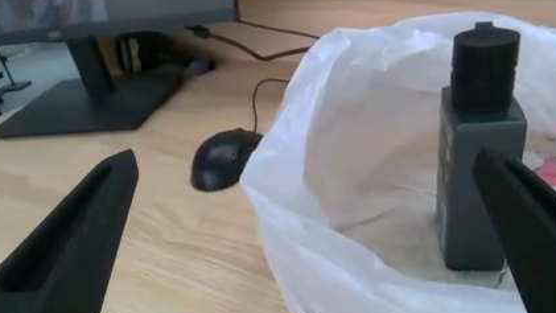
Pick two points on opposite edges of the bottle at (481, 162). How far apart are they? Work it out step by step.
Actual size ≈ 14.4 cm
Opposite edges: (476, 269), (488, 23)
Size in the image = √((488 − 476)² + (269 − 23)²) = 246 px
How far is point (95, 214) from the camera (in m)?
0.093
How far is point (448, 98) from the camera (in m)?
0.245
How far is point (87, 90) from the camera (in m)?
0.622
